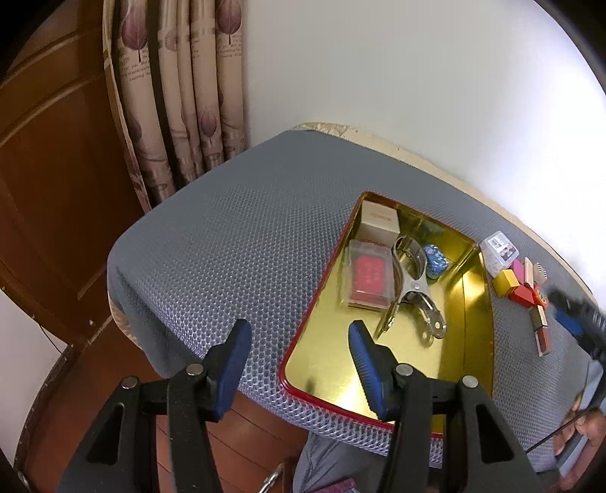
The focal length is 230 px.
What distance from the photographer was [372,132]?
0.544m

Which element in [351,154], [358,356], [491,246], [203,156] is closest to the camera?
[358,356]

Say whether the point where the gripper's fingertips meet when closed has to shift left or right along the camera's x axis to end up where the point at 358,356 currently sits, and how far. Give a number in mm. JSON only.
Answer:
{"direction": "right", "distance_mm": 26}

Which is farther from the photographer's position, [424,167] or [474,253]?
[424,167]

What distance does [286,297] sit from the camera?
24.1cm

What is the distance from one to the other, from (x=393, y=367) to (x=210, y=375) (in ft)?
0.222

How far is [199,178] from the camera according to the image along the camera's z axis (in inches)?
14.75

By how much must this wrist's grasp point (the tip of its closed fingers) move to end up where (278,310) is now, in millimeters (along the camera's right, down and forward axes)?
(-22, 16, 102)

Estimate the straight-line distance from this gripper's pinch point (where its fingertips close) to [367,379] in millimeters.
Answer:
58

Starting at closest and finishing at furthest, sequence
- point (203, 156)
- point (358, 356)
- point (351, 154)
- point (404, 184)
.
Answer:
point (358, 356), point (404, 184), point (351, 154), point (203, 156)

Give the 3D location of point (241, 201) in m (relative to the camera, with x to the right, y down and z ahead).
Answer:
(-0.089, -0.089, 0.336)

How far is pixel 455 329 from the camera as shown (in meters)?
0.220

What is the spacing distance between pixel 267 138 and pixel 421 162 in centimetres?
51.5

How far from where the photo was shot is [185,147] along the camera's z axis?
0.583m

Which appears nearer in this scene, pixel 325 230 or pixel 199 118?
pixel 325 230

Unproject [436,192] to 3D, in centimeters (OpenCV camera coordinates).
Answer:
(28.6, -14.3, 41.1)

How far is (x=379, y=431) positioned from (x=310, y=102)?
734 millimetres

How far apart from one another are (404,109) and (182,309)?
2.040 feet

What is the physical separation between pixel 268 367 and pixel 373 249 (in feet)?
0.550

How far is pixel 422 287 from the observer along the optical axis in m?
0.222

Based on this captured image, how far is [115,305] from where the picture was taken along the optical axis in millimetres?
353

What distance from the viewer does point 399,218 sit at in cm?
27.1

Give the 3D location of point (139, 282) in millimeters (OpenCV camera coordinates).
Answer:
(-198, 27, 236)

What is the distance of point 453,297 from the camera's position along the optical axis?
0.248 m

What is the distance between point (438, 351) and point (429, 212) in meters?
0.253

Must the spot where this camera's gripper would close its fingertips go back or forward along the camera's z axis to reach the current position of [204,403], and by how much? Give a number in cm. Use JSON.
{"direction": "back", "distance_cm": 6.9}
